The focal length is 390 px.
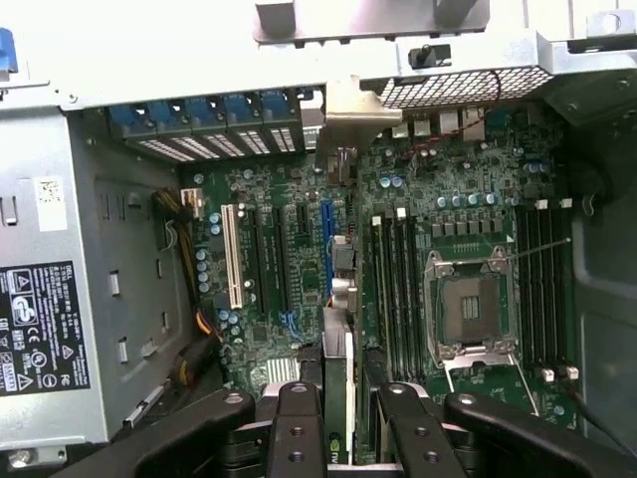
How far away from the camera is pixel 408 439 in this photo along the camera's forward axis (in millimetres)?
81

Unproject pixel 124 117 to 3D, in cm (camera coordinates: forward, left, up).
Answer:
(21.2, 10.5, 6.9)

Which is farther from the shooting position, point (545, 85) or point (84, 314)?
point (545, 85)

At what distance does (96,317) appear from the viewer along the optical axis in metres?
0.196

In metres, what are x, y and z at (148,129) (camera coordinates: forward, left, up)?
(0.221, 0.096, 0.065)

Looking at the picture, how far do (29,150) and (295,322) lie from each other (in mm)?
222

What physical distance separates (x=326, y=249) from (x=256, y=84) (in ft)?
0.572

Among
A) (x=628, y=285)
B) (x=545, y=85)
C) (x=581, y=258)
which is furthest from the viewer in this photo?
(x=581, y=258)

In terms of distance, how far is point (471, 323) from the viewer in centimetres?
33.5

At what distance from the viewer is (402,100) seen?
266mm

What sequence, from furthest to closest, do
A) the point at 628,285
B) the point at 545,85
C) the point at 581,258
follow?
the point at 581,258 > the point at 628,285 > the point at 545,85

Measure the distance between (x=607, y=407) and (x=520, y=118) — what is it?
0.245 meters

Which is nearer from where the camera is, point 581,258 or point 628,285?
point 628,285

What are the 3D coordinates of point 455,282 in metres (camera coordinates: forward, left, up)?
(0.334, -0.118, -0.033)

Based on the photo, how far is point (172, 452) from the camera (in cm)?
8.2

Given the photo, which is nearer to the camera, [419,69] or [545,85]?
[419,69]

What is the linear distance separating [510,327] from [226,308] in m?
0.244

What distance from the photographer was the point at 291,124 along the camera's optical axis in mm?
232

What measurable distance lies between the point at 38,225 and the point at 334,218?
20.8 centimetres

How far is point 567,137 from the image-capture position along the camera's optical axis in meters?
0.325

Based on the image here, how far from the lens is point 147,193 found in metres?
0.270

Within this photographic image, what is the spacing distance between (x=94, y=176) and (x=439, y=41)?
0.185 m

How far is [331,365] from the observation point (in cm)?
13.5
